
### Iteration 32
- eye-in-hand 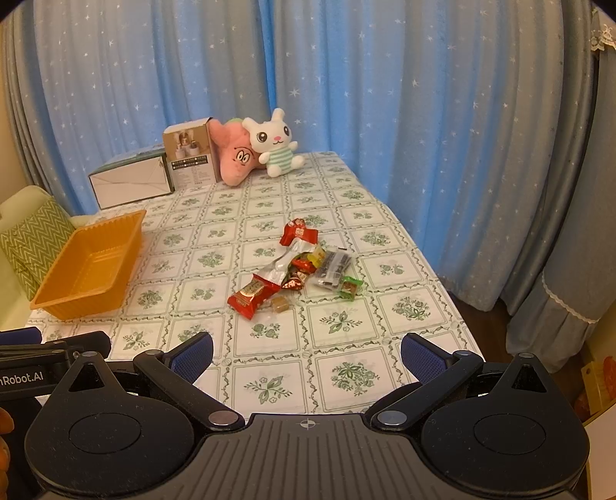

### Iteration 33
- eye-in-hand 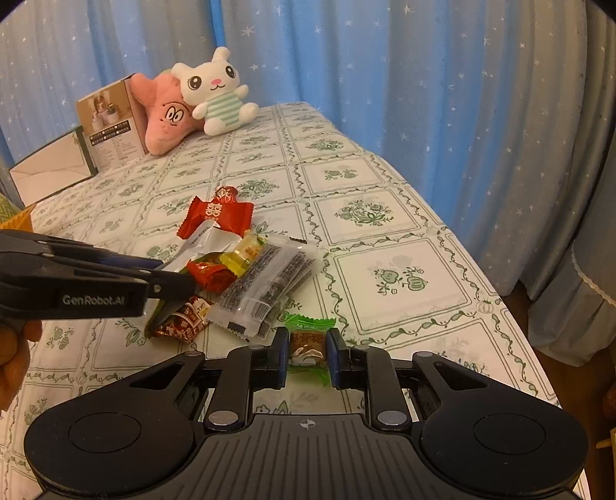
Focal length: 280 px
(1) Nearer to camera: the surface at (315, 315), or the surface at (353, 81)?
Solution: the surface at (315, 315)
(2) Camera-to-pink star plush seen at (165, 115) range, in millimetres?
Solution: 448 millimeters
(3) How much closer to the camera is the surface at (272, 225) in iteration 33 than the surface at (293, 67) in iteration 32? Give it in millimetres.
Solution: 457 millimeters
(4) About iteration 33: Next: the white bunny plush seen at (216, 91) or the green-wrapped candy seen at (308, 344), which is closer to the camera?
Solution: the green-wrapped candy
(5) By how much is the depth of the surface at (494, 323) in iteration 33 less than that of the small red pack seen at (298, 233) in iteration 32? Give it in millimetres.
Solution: 329 millimeters
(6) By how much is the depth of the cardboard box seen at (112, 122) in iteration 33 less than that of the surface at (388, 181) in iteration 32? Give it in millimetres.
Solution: 563 millimeters
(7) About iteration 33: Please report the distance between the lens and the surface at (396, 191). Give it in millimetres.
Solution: 275 millimeters
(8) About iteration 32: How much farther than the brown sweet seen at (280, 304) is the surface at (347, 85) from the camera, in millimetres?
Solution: 398 millimeters
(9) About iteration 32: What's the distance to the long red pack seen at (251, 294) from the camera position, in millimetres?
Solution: 376 millimeters
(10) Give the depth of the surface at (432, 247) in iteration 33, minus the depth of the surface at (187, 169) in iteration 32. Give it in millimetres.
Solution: -494 millimeters
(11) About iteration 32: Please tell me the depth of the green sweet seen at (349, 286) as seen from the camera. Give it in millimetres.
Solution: 393 millimeters
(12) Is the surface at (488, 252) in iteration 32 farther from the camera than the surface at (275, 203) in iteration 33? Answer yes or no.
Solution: yes
